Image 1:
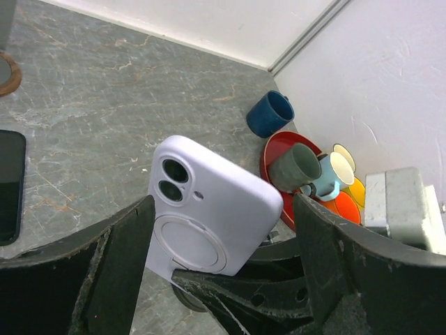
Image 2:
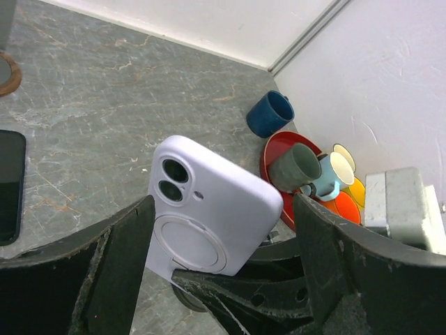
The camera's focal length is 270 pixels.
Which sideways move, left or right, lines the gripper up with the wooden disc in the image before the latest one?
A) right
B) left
B
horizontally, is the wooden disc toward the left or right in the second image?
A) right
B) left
B
